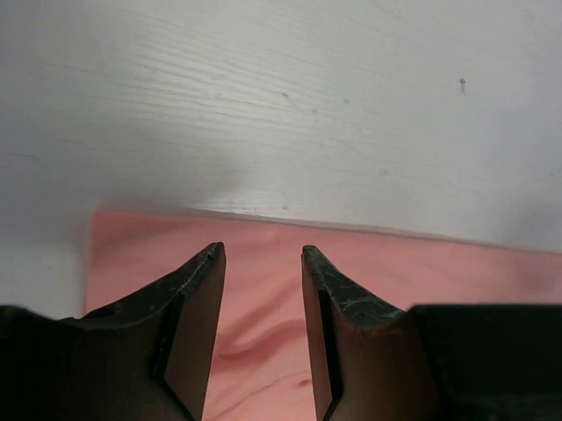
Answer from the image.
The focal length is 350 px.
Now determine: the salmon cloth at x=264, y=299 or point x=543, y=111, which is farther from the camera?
point x=543, y=111

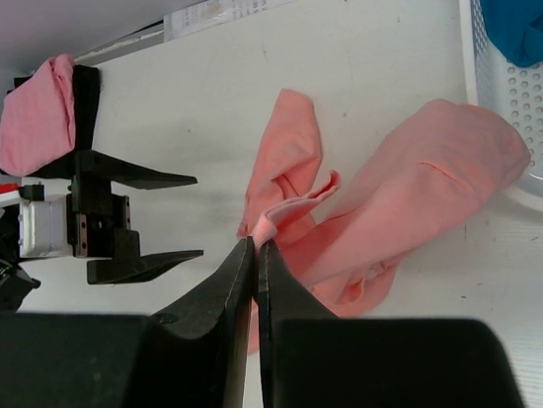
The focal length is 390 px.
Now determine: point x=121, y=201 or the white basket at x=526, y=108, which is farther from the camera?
point x=121, y=201

